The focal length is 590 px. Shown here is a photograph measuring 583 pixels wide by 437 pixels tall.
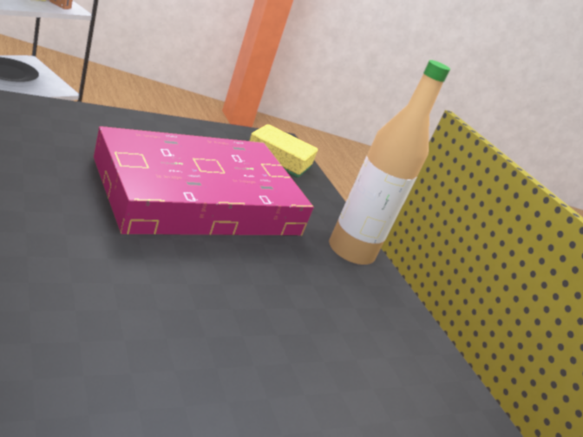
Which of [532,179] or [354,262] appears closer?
[354,262]

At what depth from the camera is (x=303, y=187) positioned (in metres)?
1.03

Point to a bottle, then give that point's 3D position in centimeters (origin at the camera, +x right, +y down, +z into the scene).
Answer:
(388,173), at (13.1, -6.1, 80.4)

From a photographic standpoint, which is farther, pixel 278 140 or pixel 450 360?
pixel 278 140

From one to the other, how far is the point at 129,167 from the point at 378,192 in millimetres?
338

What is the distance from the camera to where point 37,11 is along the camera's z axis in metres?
1.63

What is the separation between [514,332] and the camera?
3.731ft

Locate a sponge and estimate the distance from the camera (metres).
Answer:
[286, 149], 1.041 metres

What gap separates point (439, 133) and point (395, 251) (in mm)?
309

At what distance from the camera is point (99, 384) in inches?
21.69

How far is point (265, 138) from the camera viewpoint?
1.05 meters

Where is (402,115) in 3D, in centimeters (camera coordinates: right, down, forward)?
(14.7, -13.7, 79.0)

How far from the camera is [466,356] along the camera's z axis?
124.2 cm

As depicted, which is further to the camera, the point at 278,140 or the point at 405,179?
the point at 278,140

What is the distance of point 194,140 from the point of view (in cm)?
92.1

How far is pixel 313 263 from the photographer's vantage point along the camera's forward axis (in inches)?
33.12

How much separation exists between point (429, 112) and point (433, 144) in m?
0.61

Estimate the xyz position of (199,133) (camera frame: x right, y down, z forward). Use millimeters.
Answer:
(-166, -155, 1073)

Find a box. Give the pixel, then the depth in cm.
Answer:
(197, 185), 80.7 cm

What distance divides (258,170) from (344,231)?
16.3 cm
